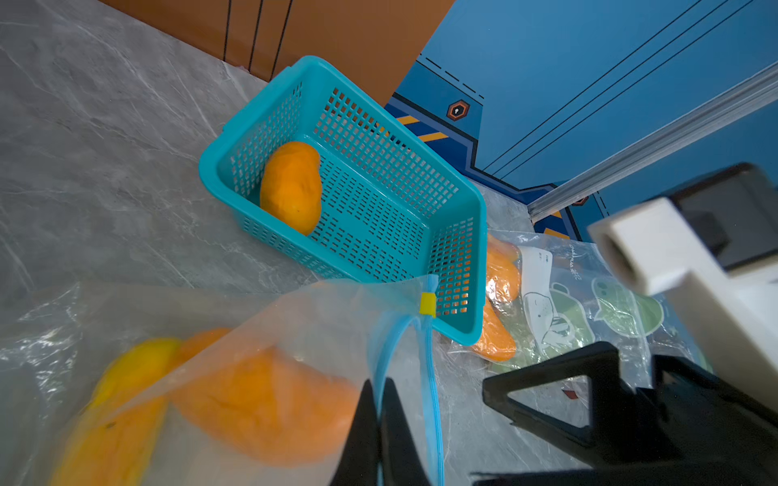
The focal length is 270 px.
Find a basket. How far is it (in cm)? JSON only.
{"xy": [463, 185], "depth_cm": 46.1}
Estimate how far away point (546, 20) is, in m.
0.420
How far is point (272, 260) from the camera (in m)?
0.342
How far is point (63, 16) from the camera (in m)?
0.324
